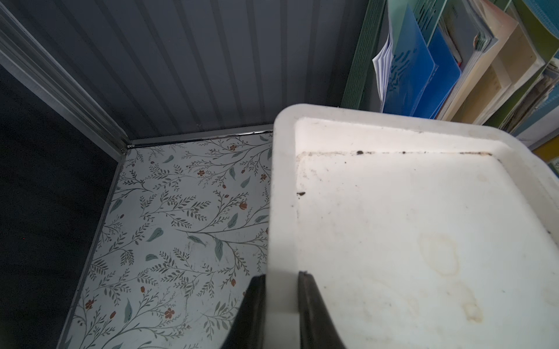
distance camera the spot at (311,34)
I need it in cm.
~37.8 cm

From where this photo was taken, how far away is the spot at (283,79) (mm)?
~448 mm

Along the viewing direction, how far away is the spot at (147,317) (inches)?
~12.7 in

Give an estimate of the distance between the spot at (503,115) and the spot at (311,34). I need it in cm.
~31.9 cm

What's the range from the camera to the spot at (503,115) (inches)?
~10.3 in

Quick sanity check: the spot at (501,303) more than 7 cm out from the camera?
Yes

